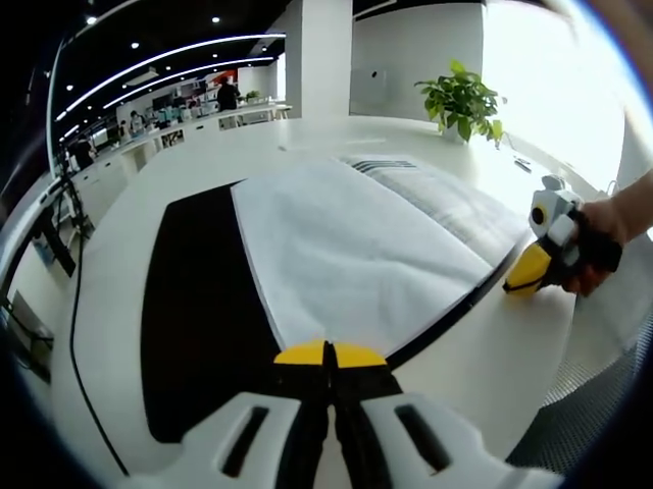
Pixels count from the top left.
Looking at this photo, is the spot at pixel (x=486, y=218) or the spot at pixel (x=295, y=338) farther from where the picture was taken?
the spot at pixel (x=486, y=218)
The spot at pixel (x=447, y=207) farther than the spot at pixel (x=429, y=257) by in millimeters?
64 mm
Estimate the distance that separates the spot at pixel (x=202, y=147) and the spot at pixel (x=486, y=218). In millimeters, please.
756 mm
Depth check: is the spot at pixel (x=202, y=147) in front of the spot at pixel (x=472, y=257) from the camera's point of view? Answer yes or no.
no
How far off is the spot at pixel (x=284, y=165) from whoever took this picture in millimeters?
360 mm
Find the distance between the spot at pixel (x=447, y=207) and the spot at pixel (x=284, y=165). In millimeters, please.
276 mm
